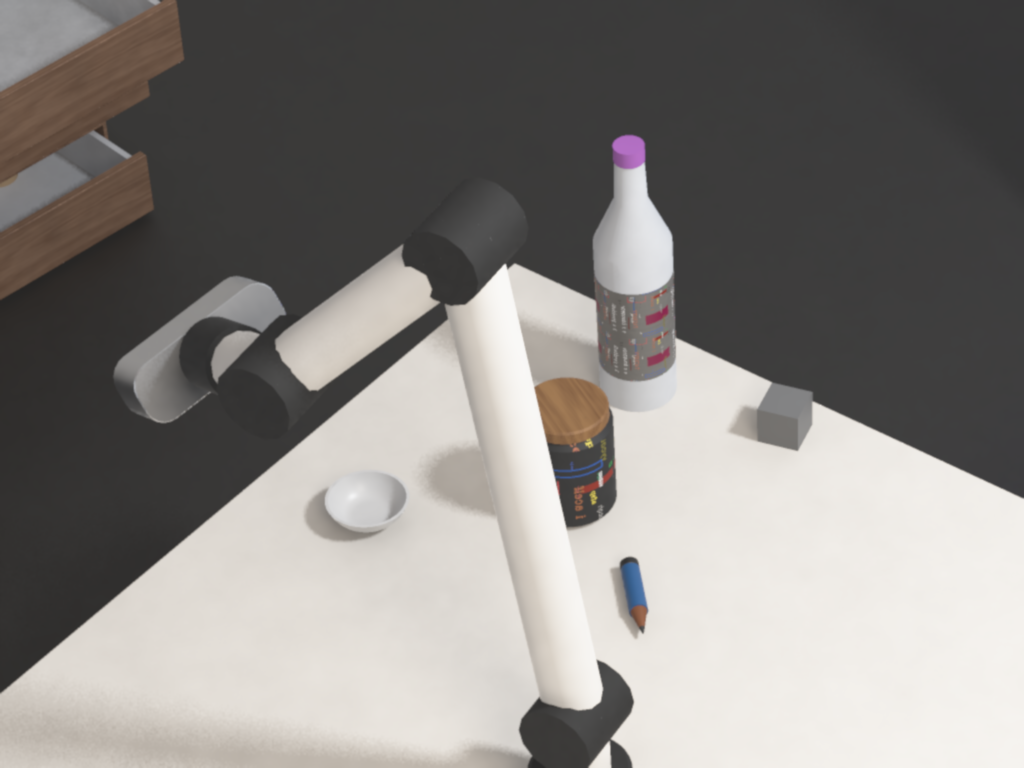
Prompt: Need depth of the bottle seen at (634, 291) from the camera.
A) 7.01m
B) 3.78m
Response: B) 3.78m

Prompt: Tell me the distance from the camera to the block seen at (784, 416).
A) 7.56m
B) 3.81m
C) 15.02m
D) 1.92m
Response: B) 3.81m

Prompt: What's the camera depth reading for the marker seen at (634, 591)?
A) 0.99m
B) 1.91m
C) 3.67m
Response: C) 3.67m

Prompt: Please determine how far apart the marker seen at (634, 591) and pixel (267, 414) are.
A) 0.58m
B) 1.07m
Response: A) 0.58m

